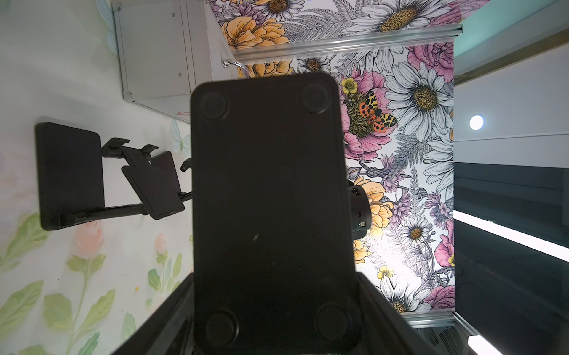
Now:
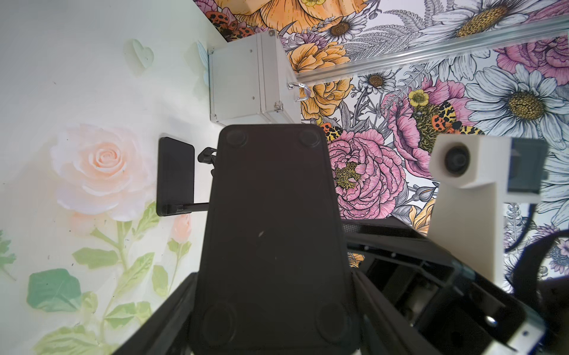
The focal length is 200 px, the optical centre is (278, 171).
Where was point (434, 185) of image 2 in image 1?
[360, 166]
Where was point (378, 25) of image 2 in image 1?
[315, 8]
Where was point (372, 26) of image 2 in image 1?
[310, 8]
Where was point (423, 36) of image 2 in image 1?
[354, 26]
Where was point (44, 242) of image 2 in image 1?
out of view
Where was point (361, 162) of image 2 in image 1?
hidden
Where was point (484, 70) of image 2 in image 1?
[399, 64]
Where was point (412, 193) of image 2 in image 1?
hidden
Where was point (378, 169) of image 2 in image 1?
hidden
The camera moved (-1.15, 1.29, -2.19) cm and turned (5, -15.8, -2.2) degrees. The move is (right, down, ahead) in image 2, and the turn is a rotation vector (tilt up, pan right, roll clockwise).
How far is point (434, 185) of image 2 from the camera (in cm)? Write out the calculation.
Match in image 1: (360, 166)
Lens distortion: small
Without the rotation = (360, 166) rotated by (-5, 15.8, 2.2) degrees = (435, 189)
Shift in y = 189 - 185 = 4 px, too small to triangulate
Depth ≈ 69.2 cm
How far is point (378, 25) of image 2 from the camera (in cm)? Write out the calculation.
Match in image 1: (315, 8)
Lens distortion: small, but non-square pixels can throw off triangulation
Depth ≈ 55.4 cm
